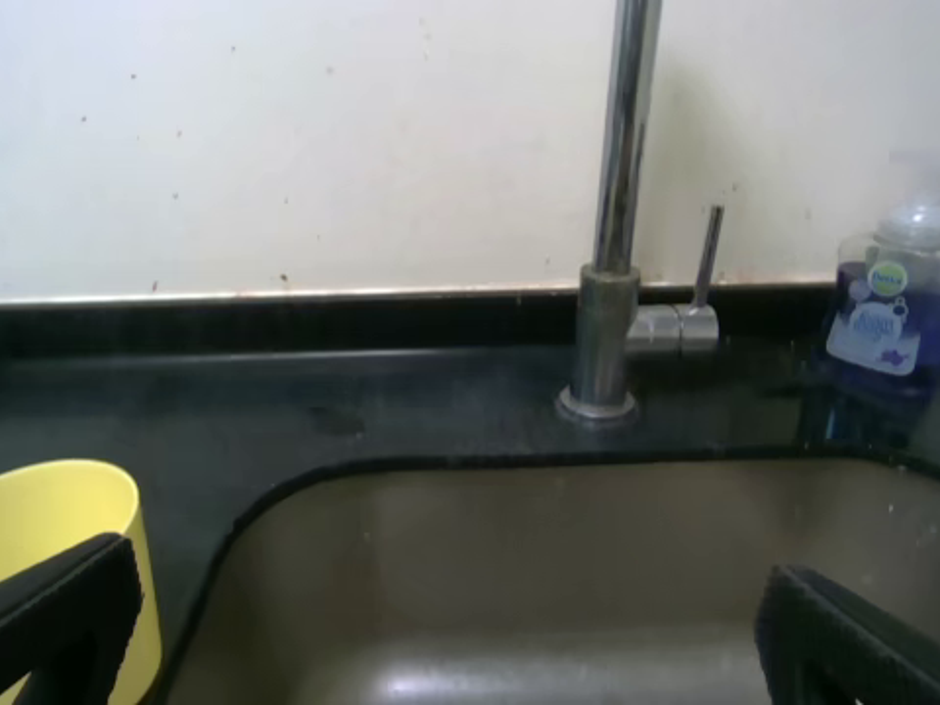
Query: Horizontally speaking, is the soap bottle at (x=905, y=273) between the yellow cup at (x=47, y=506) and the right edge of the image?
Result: yes
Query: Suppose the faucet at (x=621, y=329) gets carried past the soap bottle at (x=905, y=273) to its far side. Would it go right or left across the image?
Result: right
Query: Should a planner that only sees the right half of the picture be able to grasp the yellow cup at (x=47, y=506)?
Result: no
